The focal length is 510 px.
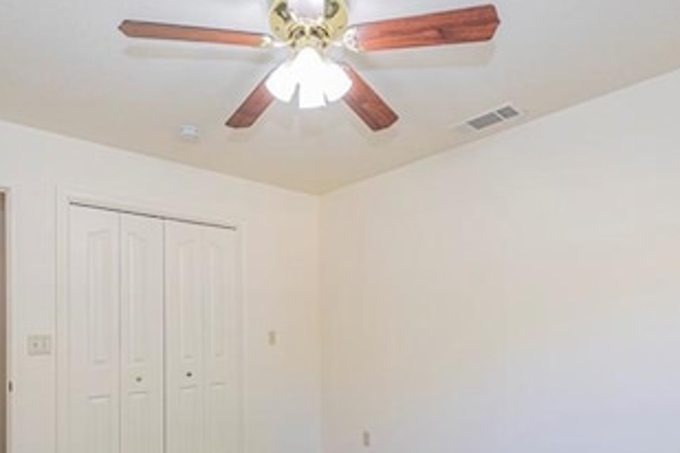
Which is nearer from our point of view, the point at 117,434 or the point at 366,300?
the point at 117,434

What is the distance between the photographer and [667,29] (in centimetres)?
229

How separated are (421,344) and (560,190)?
1.31 meters

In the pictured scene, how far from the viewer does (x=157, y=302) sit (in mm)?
3325

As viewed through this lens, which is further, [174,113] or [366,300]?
[366,300]

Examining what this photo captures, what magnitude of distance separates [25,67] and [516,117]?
248cm

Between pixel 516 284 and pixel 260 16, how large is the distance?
204cm

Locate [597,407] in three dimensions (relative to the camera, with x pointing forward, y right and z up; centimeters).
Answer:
(262, 133, -97)

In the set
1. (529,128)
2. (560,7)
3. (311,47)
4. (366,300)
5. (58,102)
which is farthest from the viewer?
(366,300)

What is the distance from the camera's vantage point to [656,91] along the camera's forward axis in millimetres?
2681

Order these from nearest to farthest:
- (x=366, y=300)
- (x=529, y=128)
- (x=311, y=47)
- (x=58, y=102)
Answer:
(x=311, y=47) → (x=58, y=102) → (x=529, y=128) → (x=366, y=300)

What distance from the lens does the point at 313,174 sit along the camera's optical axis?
3.91m

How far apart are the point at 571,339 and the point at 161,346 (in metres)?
2.53

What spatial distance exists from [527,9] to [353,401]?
291 cm

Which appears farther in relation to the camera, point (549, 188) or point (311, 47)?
point (549, 188)

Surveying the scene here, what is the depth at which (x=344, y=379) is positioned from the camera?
4.01 m

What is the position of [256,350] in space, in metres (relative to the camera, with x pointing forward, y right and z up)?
(3.80, -0.67, -1.00)

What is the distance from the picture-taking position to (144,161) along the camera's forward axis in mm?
3398

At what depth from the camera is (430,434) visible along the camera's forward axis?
3337mm

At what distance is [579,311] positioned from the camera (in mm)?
2785

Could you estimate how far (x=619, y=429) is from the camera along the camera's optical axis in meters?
2.53

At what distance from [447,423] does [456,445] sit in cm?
15

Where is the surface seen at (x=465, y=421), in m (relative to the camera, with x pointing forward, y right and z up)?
(3.16, 0.80, -1.28)
